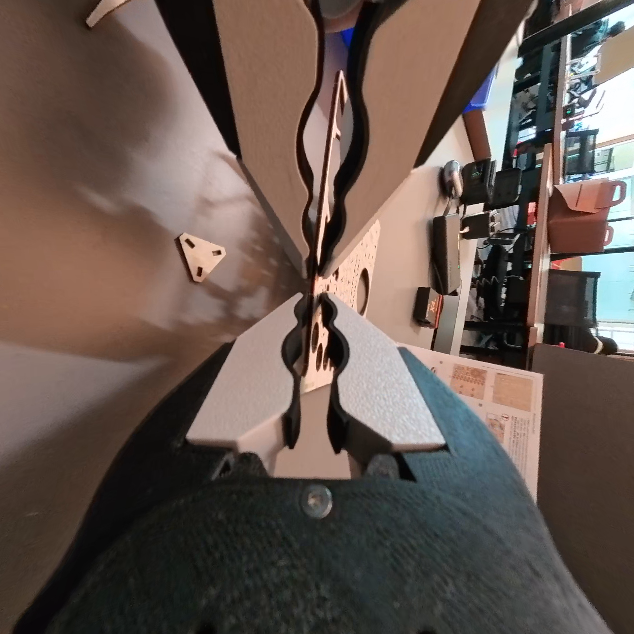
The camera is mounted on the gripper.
What's the depth to point (250, 89)?

7 cm

Is it more than 70 cm from the camera to the black power brick located at (446, 254)?

nope

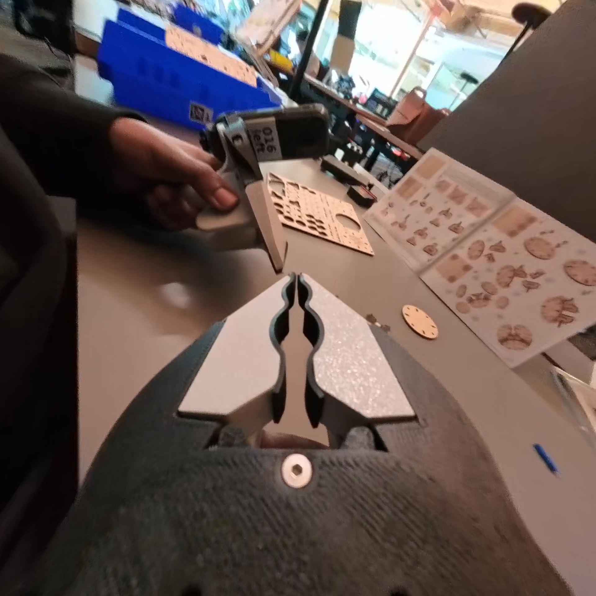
What's the depth to the round wooden disc located at (419, 322)?

33 cm

Is it more than 200 cm from the camera to point (381, 106)?

yep

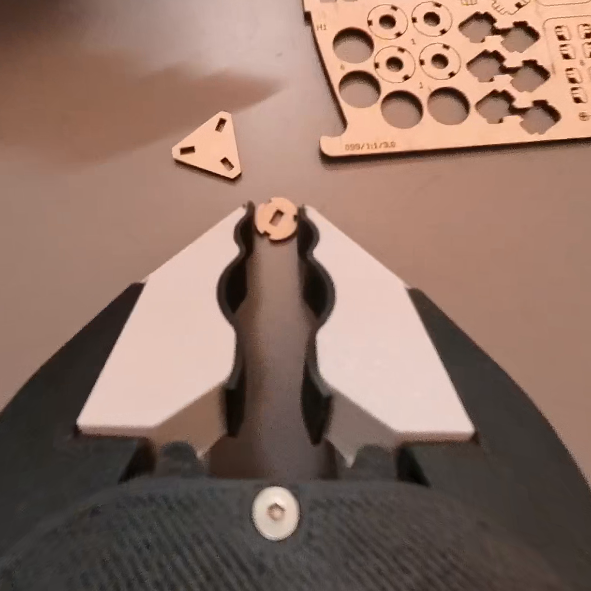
What's the depth to the grey table located at (466, 282)?

15 cm

Is it more than 7 cm from the camera to point (43, 198)?

yep

